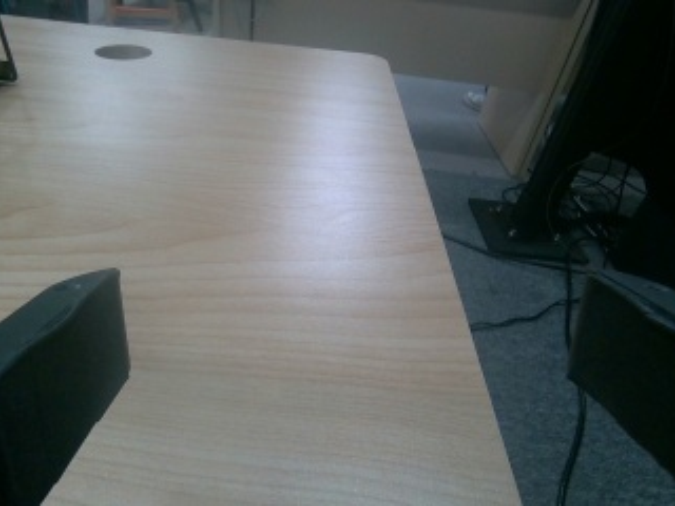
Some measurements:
what depth is the spot at <515, 321> at
I need it in inches. Just the number.
=> 45.0
10 inches: is the spot at <247, 49> farther than that from the camera?
=> yes
What depth does the camera see the spot at <673, 249> at? I need it in inches. Just the number.
=> 42.8
What is the distance between the camera and the spot at <95, 239>? I need it in inches. Just the number.
=> 7.7
Please tell me the depth of the spot at <576, 123> as seen from the camera. I need it in inches. Just the number.
=> 47.1
